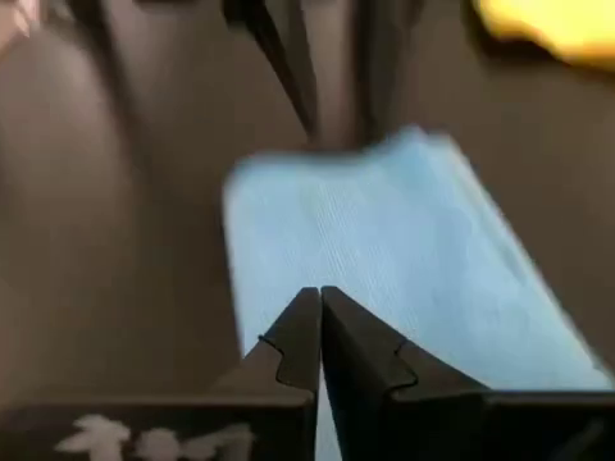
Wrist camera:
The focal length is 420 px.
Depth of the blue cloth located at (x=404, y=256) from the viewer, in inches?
7.0 in
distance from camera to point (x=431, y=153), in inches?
8.5 in
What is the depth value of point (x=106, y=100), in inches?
10.8 in
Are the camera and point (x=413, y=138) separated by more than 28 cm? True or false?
False
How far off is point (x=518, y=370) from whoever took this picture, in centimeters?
14.5 cm
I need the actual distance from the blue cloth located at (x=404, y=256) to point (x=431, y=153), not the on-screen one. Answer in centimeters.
6.8 cm
